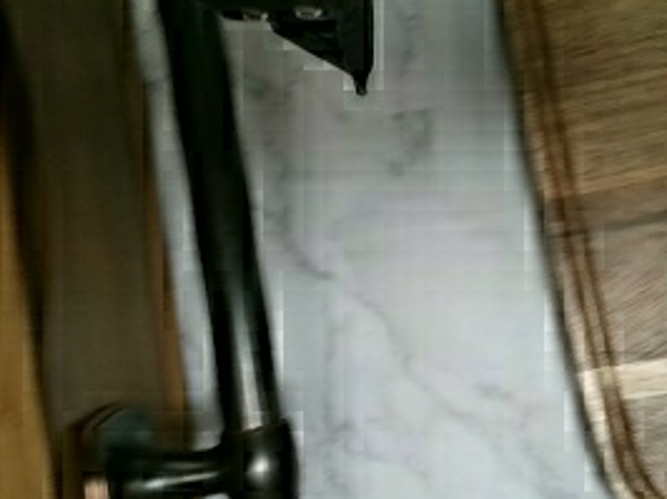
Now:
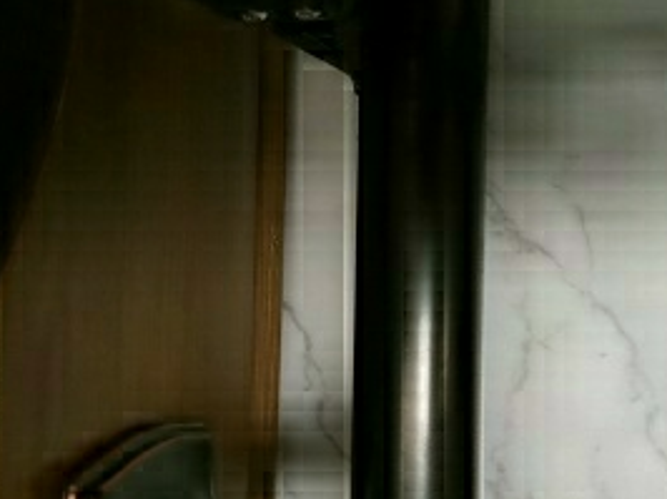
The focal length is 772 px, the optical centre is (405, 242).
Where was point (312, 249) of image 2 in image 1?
[195, 301]
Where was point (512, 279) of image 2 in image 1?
[315, 296]
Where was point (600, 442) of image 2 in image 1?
[380, 381]
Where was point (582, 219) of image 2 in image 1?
[349, 256]
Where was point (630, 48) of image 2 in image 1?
[359, 156]
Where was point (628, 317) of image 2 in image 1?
[383, 307]
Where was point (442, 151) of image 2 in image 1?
[237, 249]
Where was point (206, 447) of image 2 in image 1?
[150, 417]
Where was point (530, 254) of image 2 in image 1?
[323, 281]
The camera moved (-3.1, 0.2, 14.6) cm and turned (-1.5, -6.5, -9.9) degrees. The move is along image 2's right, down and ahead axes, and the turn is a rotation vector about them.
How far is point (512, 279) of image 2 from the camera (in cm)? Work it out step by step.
Match in image 1: (315, 296)
Lens distortion: small
With the camera's turn undone = (315, 296) rotated by (1.5, 6.5, 9.9) degrees = (396, 267)
Parallax in x = 396 − 512 = -116 px
Pixels from centre = 396 − 405 = -9 px
Depth = (focal length × move right − pixels from centre × move ahead) ÷ parallax = (772 × (-3.1) − (-9) × 14.6) ÷ (-116) = (-2393.2 − (-131.4)) ÷ (-116) = -2261.8 ÷ (-116) = 19.5 cm
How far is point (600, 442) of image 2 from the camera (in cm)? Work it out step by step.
Match in image 1: (380, 381)
Lens distortion: small
With the camera's turn undone = (380, 381) rotated by (1.5, 6.5, 9.9) degrees = (445, 362)
Parallax in x = 445 − 600 = -155 px
Pixels from centre = 445 − 405 = 40 px
Depth = (focal length × move right − pixels from centre × move ahead) ÷ parallax = (772 × (-3.1) − 40 × 14.6) ÷ (-155) = (-2393.2 − 584) ÷ (-155) = -2977.2 ÷ (-155) = 19.2 cm
